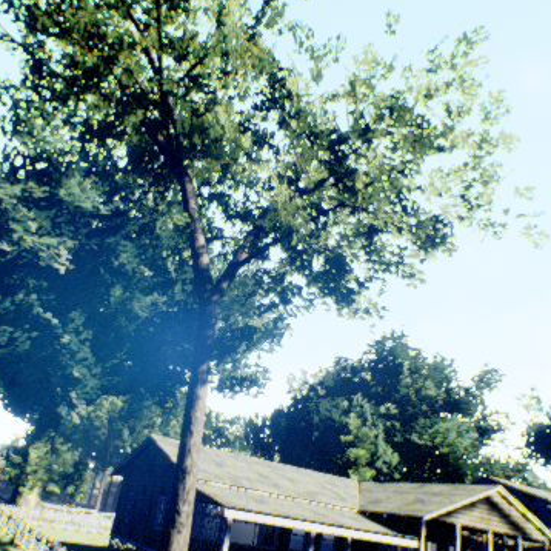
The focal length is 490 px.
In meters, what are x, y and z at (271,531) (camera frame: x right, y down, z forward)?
(-0.19, 12.84, 23.16)

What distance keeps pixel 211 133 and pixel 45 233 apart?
27884 millimetres

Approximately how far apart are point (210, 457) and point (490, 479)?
31995mm

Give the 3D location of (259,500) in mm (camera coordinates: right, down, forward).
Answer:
(-709, 9882, 20392)

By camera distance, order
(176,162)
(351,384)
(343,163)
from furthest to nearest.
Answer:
1. (351,384)
2. (343,163)
3. (176,162)

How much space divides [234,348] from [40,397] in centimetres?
2484

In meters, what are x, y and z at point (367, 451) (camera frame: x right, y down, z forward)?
(10.01, 19.45, 52.28)

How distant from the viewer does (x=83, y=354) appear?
40760 millimetres

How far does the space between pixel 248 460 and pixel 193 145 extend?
59.8 feet

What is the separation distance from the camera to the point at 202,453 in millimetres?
25991

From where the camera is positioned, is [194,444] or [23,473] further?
[23,473]

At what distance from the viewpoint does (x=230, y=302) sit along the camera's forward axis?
51.1m

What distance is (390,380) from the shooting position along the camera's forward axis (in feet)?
218

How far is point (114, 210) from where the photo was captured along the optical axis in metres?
47.3

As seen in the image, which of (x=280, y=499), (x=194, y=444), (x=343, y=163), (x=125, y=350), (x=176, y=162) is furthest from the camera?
(x=125, y=350)

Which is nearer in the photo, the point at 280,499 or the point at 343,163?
the point at 343,163

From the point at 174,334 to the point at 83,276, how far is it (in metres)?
11.7

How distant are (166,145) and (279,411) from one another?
52131 mm

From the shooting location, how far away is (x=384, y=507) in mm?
24462

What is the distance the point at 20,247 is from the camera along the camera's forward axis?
39.2 m

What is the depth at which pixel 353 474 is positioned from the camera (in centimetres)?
4891

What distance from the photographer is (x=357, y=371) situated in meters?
67.5
